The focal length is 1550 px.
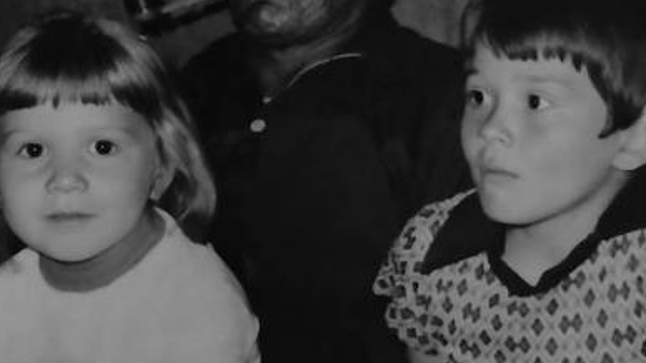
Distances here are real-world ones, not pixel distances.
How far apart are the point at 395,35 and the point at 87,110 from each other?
1.31 feet

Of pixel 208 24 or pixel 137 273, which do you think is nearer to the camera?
pixel 137 273

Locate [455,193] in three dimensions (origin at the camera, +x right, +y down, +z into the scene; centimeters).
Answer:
(14, 1, 159)

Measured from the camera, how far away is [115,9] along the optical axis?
6.41ft

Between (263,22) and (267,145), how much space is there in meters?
0.14

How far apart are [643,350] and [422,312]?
0.70ft

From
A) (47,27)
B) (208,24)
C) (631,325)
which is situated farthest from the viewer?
(208,24)

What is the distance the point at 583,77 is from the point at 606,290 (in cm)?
18

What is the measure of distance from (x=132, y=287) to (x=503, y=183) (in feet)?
1.33

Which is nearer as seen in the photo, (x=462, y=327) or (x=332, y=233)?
(x=462, y=327)

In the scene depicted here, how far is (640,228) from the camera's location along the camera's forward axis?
1.30 m

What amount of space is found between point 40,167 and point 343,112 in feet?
1.17

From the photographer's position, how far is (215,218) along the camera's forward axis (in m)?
1.68

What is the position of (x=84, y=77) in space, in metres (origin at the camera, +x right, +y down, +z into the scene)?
(-0.23, -0.10, 1.50)

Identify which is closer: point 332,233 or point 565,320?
point 565,320

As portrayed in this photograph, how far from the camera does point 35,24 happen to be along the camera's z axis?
5.07 ft

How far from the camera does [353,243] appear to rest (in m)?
1.64

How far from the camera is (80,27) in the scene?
1.53 metres

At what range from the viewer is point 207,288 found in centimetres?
151

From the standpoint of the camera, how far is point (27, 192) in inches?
58.6

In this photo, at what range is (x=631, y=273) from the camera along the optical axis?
1.29 meters

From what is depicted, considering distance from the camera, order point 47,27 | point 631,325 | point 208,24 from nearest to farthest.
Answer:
point 631,325 < point 47,27 < point 208,24

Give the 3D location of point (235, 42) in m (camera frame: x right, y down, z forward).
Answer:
(-0.10, -0.16, 1.81)
